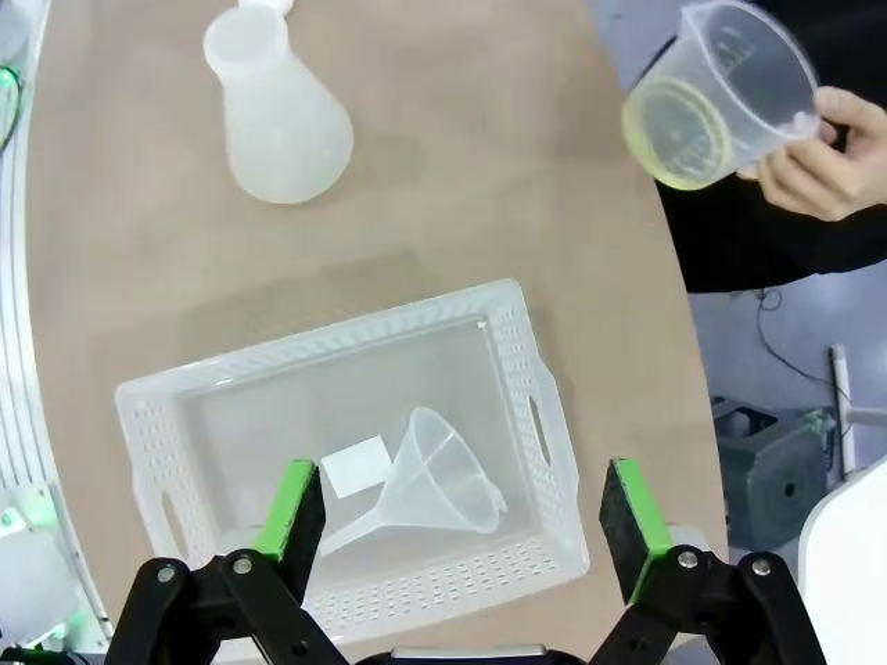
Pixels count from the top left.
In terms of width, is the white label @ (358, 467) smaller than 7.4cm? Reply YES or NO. YES
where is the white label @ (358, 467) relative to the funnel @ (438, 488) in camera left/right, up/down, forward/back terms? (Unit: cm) 6.3cm left, then 1.8cm up, then 0.6cm back
